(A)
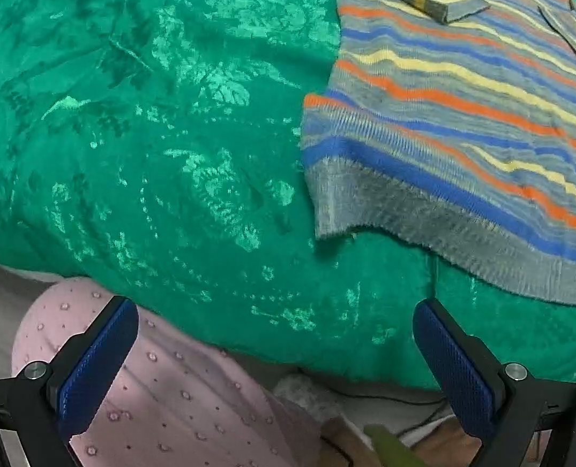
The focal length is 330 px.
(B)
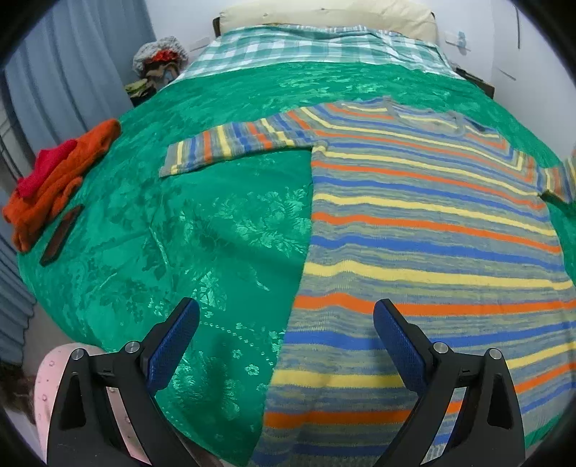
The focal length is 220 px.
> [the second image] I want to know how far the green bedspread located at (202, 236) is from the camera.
About 20.4cm.
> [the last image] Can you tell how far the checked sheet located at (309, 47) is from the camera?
About 92.8cm.
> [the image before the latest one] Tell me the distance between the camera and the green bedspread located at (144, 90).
About 17.9cm.
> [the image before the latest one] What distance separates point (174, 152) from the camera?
About 15.8cm.
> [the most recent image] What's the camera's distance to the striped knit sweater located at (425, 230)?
About 17.3cm.
